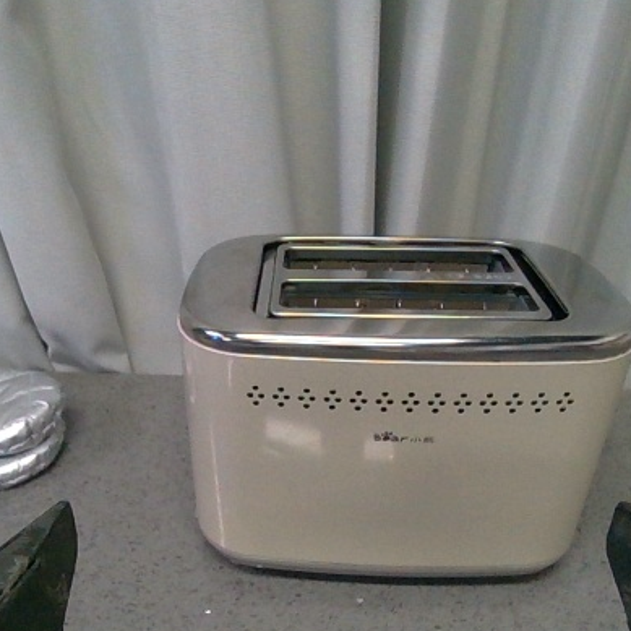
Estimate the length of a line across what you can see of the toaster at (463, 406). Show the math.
Real span ≈ 23.2 cm
Opposite edges: (187, 403), (614, 409)
Span in pixels = √((614 - 187)² + (409 - 403)²) = 427 px
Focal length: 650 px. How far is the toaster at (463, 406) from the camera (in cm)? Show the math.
Distance = focal length · real span / span in pixels = 650 · 23.2 / 427 = 35.3 cm
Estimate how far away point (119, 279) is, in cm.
61.2
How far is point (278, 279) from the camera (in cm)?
37.9
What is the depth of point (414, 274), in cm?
39.7
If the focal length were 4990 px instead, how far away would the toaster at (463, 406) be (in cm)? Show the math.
Distance = focal length · real span / span in pixels = 4990 · 23.2 / 427 = 271.1 cm
